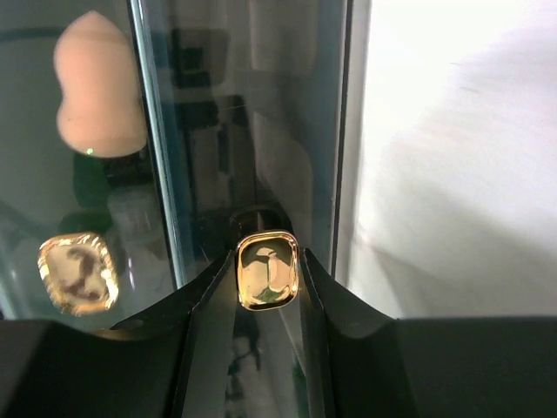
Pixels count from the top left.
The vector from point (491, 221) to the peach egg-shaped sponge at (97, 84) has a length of 6.0 in.
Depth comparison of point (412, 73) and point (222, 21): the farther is point (222, 21).
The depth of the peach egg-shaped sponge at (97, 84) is 5.6 in.
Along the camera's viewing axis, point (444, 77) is 3.7 in out.
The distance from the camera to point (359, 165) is 5.8 in.
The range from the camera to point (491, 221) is 3.3 in.
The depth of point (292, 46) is 5.7 in.
